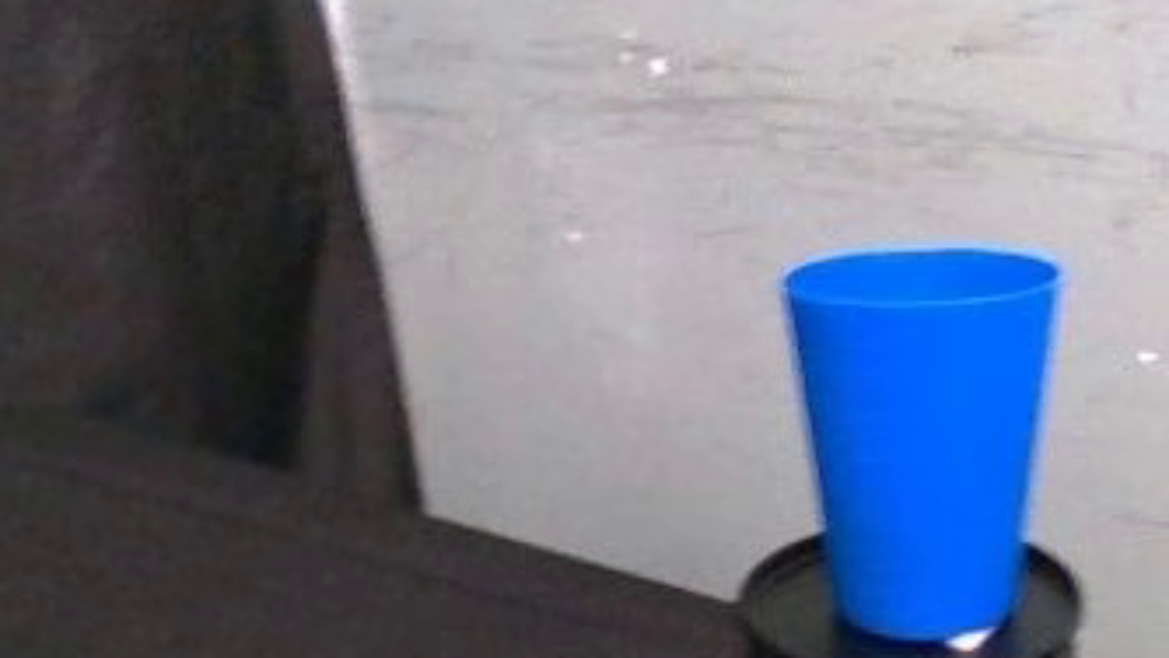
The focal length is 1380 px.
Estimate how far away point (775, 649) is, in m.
0.318
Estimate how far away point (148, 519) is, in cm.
67.4
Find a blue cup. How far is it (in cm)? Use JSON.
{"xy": [925, 344], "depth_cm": 28.9}
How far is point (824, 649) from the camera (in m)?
0.317
